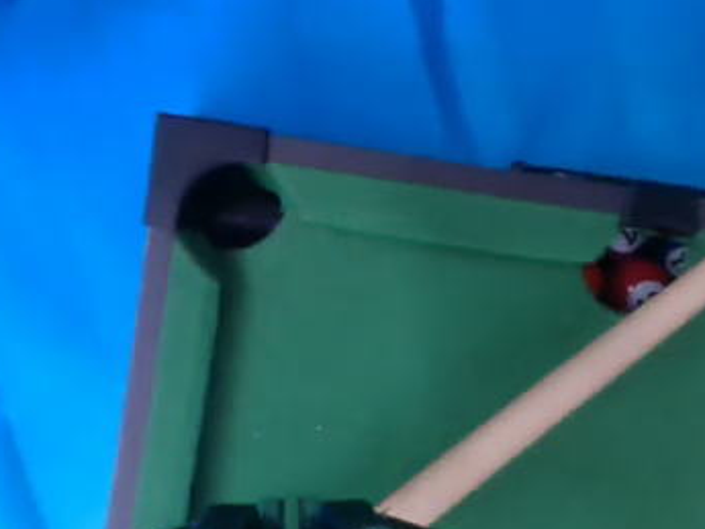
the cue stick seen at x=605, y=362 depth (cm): 31.4
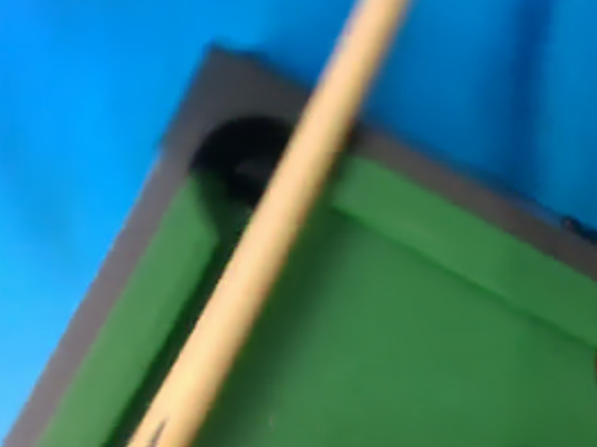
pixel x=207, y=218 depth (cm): 32.4
